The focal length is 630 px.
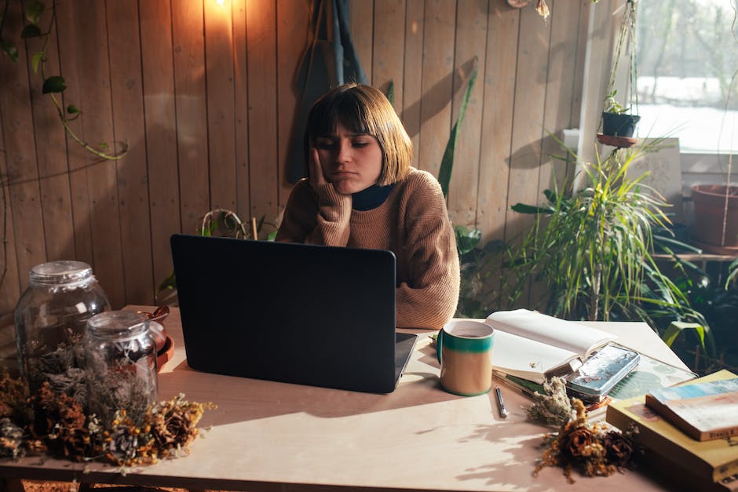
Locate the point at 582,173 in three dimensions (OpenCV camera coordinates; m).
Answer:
(0.98, -0.33, 2.88)

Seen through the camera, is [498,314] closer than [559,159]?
Yes

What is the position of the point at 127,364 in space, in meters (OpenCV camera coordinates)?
(-0.38, 0.18, 0.98)

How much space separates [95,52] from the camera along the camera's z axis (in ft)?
9.69

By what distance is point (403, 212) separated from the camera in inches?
63.5

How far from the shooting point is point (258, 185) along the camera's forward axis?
302cm

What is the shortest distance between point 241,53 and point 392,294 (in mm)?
2184

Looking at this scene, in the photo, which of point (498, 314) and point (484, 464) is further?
point (498, 314)

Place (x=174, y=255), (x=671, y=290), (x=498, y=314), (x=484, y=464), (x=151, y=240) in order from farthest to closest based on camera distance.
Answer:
(x=151, y=240) → (x=671, y=290) → (x=498, y=314) → (x=174, y=255) → (x=484, y=464)

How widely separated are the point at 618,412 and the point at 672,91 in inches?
90.5

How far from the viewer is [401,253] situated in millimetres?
1652

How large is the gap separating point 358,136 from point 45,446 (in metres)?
0.90

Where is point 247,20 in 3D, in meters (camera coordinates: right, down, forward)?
(-0.55, -1.03, 2.85)

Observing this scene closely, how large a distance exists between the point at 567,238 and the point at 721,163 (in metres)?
0.93

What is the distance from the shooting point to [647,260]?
2.77m

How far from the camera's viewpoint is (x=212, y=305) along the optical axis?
1155 millimetres

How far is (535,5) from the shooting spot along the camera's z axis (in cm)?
274

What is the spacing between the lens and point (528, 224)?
9.75ft

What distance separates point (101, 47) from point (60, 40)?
0.63 ft

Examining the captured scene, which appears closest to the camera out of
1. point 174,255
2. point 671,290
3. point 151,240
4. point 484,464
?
point 484,464

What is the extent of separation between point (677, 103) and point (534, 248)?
943mm

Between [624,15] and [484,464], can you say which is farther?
[624,15]

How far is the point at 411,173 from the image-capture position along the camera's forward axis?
164cm
